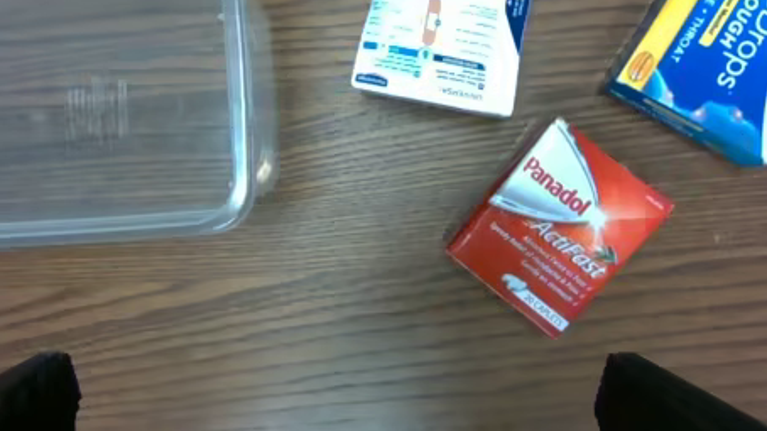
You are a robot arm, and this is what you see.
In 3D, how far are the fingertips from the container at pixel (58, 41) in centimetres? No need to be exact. around 32 cm
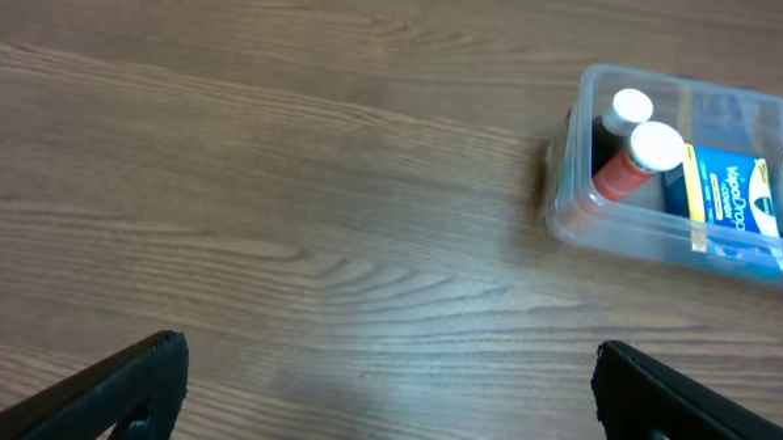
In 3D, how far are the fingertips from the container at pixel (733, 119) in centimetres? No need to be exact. around 42 cm
